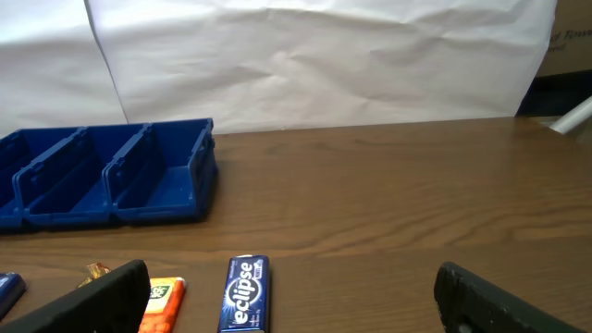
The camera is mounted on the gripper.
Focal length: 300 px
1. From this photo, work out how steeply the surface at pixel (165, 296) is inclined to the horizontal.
4 degrees.
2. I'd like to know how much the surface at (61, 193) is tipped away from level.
87 degrees.
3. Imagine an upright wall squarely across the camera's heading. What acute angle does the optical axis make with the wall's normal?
30 degrees.
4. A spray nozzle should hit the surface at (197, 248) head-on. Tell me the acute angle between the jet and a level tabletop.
90 degrees.
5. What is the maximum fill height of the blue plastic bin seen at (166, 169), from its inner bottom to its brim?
7.8 centimetres.
